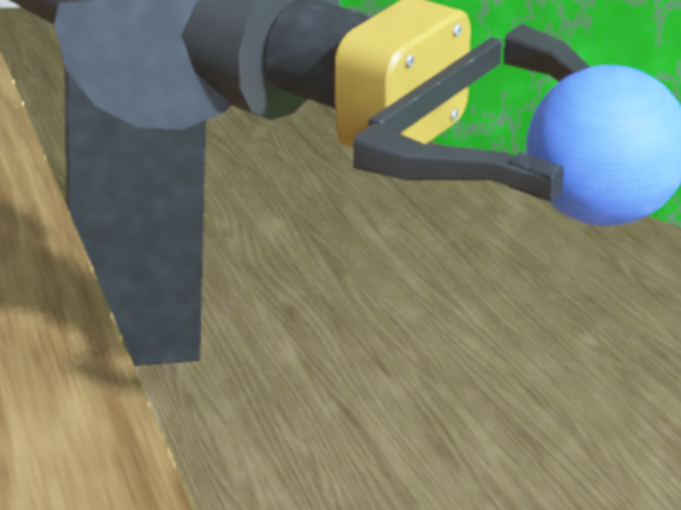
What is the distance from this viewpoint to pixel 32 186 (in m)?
1.136

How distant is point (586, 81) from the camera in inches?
22.81

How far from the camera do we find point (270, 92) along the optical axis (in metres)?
0.677

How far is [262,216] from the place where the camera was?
2.968m

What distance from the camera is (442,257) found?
9.234 ft
